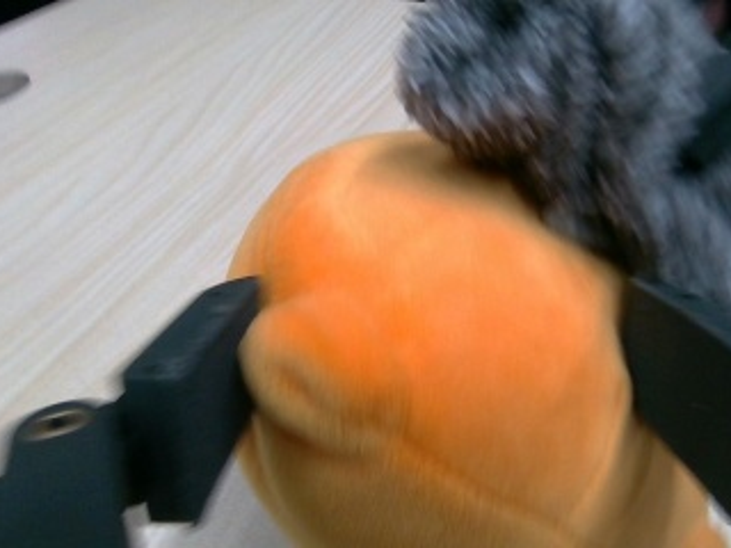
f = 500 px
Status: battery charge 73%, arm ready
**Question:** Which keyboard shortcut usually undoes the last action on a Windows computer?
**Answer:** Ctrl+Z

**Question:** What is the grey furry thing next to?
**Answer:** The grey furry thing is next to the orange object.

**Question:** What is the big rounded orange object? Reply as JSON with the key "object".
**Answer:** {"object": "plush toy"}

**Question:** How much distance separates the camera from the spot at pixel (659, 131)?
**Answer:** 9.1 cm

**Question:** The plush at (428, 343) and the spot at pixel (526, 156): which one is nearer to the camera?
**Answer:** the plush at (428, 343)

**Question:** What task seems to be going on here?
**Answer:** A gripper is grasping a soft orange item.

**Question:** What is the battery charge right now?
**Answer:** 73%

